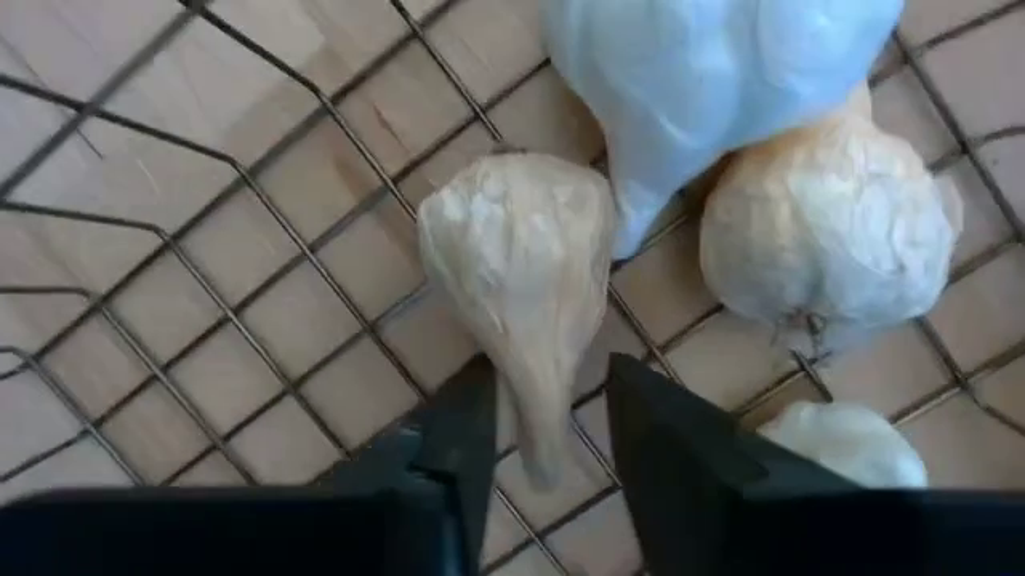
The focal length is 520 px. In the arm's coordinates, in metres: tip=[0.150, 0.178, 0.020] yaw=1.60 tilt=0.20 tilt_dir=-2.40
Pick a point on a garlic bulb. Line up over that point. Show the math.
Garlic bulb: at (521, 255)
Going straight down, the gripper lands at: (561, 374)
Offset right in the image: about -0.007 m
Offset up in the image: about 0.027 m
Image right, in the arm's axes = (cos(yaw), sin(yaw)) = (cos(1.60), sin(1.60)) = (-0.029, 1.000)
Image up, in the arm's axes = (-sin(yaw), cos(yaw)) = (-1.000, -0.029)
Move = offset right * image right + offset up * image up = -0.007 * (-0.029, 1.000) + 0.027 * (-1.000, -0.029) = (-0.027, -0.008) m
Goal = tip + move = (0.150, 0.178) + (-0.027, -0.008) = (0.123, 0.170) m
Distance to move = sqrt((-0.027)^2 + (-0.008)^2) = 0.028 m
Lined up already (within 0.02 m)? 0.028 >= 0.02, so no
